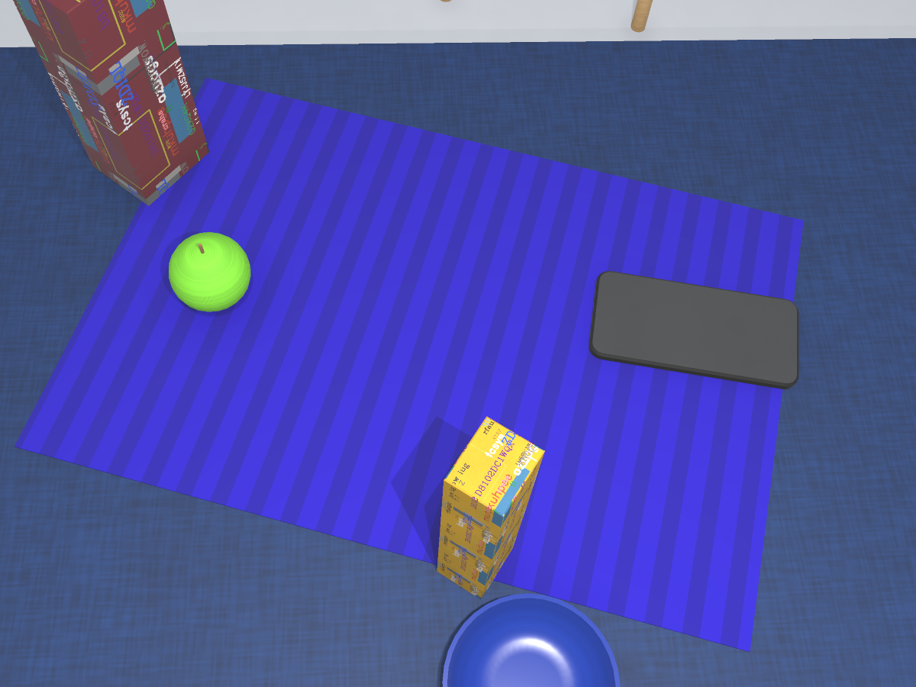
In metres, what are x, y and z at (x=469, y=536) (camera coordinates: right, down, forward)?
(0.007, 0.109, 0.545)

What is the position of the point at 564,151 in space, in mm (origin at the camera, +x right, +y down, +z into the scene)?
(92, -166, 832)

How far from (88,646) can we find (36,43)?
416 millimetres

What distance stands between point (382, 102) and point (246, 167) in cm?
13.5

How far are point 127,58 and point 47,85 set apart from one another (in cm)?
21.8

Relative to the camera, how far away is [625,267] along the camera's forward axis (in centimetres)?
77.9

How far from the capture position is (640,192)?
813 mm

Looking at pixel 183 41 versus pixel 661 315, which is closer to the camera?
pixel 661 315

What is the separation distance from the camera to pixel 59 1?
1.992ft

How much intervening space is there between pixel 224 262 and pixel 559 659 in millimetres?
366

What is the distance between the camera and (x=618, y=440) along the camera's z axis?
2.328 ft

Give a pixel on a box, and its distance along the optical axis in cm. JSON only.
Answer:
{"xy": [485, 505], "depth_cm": 48.5}

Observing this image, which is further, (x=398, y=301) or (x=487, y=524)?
(x=398, y=301)

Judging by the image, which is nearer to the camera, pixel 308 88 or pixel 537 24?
pixel 308 88

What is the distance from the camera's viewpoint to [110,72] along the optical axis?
664 mm

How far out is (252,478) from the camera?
2.249 ft

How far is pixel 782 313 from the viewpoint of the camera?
755 millimetres

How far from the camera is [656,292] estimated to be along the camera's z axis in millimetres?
759
